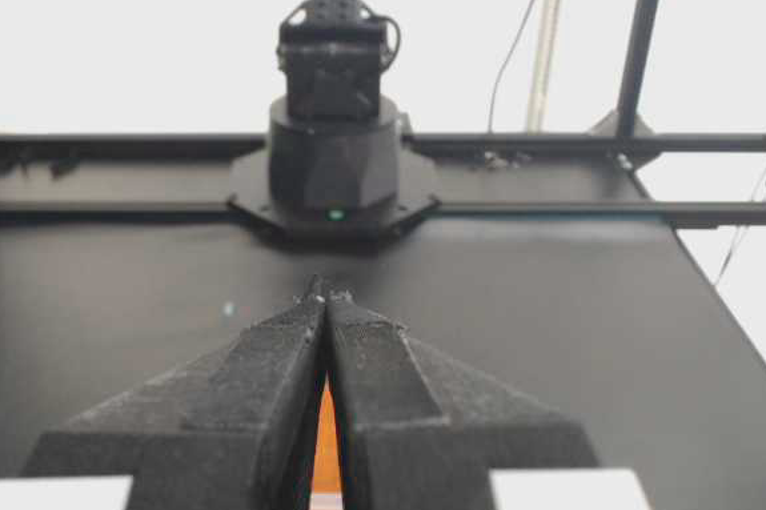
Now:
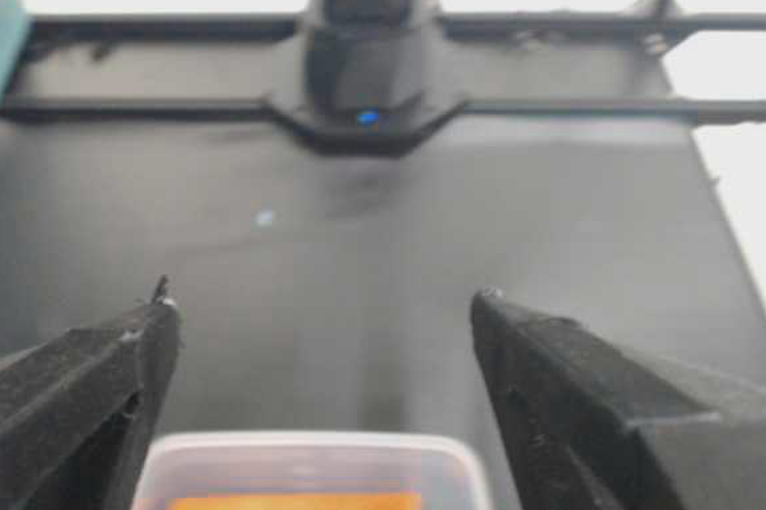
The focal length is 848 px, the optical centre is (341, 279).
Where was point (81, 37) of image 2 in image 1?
[43, 156]
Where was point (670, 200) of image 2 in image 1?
[657, 290]
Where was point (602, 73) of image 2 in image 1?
[574, 184]
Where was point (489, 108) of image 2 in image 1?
[462, 212]
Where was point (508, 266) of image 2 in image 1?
[493, 351]
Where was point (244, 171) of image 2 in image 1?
[207, 267]
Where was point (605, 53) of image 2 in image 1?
[574, 168]
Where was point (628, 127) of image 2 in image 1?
[605, 228]
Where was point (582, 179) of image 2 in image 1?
[564, 272]
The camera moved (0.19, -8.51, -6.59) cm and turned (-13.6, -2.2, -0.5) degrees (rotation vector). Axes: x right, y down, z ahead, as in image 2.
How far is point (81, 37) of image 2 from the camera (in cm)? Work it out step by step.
In image 1: (43, 156)
Lens distortion: small
Without the rotation = (43, 156) rotated by (13.6, 2.2, 0.5) degrees = (63, -61)
Parallax in y = -61 − 37 = -98 px
Pixels from centre = -61 − 279 = -340 px
Depth = (focal length × move down − pixels from centre × move ahead) ÷ parallax = (848 × (-8.51) − (-340) × (-6.59)) ÷ (-98) = (-7216.48 − 2240.6) ÷ (-98) = -9457.08 ÷ (-98) = 96.5 cm
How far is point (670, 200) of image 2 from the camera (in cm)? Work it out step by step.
In image 1: (657, 290)
Lens distortion: small
Without the rotation = (657, 290) rotated by (13.6, 2.2, 0.5) degrees = (704, 87)
Parallax in y = 87 − 200 = -113 px
Pixels from centre = 87 − 279 = -192 px
Depth = (focal length × move down − pixels from centre × move ahead) ÷ parallax = (848 × (-8.51) − (-192) × (-6.59)) ÷ (-113) = (-7216.48 − 1265.28) ÷ (-113) = -8481.76 ÷ (-113) = 75.1 cm
